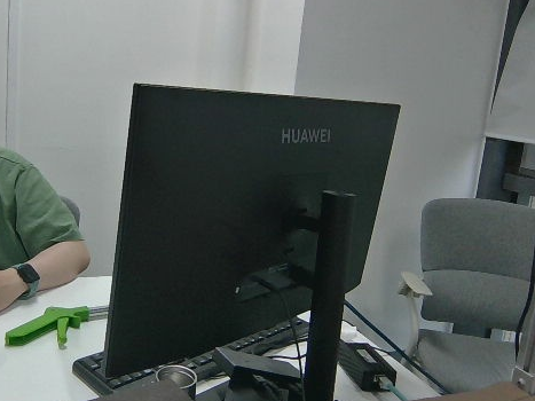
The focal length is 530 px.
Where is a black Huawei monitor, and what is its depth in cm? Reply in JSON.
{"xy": [225, 167], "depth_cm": 59.3}
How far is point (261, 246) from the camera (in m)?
0.668
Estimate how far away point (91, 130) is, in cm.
235.9
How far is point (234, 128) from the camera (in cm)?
59.0
